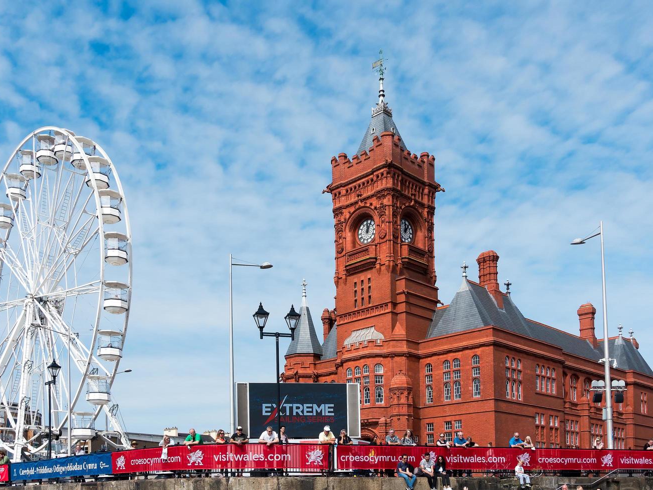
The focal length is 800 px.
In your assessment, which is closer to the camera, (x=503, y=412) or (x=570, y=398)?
(x=503, y=412)

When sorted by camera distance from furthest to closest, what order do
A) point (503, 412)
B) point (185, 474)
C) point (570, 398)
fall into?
point (570, 398) > point (503, 412) > point (185, 474)

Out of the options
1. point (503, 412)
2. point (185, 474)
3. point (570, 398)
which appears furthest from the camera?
point (570, 398)

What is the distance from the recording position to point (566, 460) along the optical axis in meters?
30.2

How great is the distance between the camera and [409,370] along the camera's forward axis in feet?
201

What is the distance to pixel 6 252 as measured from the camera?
166 feet

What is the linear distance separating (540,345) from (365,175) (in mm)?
19435

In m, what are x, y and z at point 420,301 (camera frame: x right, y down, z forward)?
(7.54, 4.53, 64.14)

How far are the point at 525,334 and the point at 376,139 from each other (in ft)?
67.2

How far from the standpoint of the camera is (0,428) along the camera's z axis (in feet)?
155

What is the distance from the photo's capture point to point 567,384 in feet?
222

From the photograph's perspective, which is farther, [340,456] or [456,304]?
[456,304]

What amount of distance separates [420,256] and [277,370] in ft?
136

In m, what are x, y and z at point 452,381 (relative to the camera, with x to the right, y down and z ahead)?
(9.40, 10.16, 59.73)

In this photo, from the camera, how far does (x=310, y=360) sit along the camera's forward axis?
231ft

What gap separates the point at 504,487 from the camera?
27766mm

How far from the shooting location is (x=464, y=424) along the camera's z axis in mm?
57773

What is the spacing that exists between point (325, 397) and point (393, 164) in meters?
22.3

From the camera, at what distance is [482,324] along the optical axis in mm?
59864

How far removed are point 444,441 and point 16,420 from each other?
3012cm

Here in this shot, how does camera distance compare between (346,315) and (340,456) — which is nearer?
(340,456)

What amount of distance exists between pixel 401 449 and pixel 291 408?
24.0m

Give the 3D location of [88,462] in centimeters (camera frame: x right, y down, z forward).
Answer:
(-852, 778, 2858)
